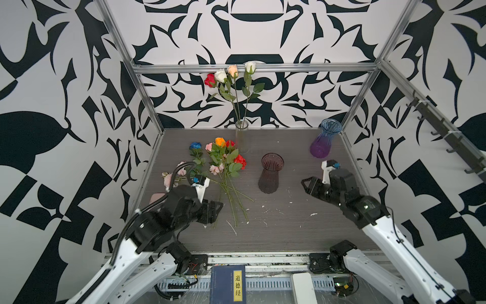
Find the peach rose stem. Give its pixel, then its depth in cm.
(233, 70), 88.5 cm
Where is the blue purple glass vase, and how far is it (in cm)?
(321, 146), 105.0 cm
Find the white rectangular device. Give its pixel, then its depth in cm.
(303, 287), 66.4 cm
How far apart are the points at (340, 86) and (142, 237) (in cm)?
113.8
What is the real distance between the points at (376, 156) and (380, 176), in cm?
10.2
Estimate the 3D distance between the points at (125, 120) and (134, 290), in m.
0.715
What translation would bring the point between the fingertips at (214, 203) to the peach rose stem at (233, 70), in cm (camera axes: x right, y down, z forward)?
5.7, -55.8, 19.0
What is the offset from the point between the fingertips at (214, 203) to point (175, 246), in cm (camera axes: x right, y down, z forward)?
-13.5, 14.6, -2.2
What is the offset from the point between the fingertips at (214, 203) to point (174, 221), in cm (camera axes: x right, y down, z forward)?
-7.6, -0.6, -19.0
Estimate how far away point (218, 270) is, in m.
0.730
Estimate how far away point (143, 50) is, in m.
0.903
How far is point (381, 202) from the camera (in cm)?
94.6
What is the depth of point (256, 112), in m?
1.194
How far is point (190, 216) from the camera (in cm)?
55.1
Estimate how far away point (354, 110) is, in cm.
114.8
